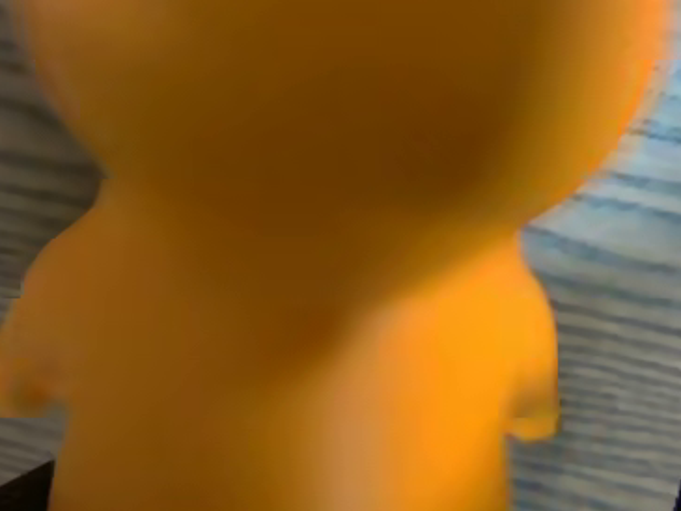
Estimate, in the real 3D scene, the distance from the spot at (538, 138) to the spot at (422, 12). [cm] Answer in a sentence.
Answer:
As the crow flies, the spot at (538, 138) to the spot at (422, 12) is 2.8 centimetres.
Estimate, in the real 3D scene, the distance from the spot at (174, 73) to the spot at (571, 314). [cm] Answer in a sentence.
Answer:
As the crow flies, the spot at (174, 73) to the spot at (571, 314) is 8.2 centimetres.
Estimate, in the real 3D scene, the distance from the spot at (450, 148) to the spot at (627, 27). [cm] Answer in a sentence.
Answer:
As the crow flies, the spot at (450, 148) to the spot at (627, 27) is 3.6 centimetres.
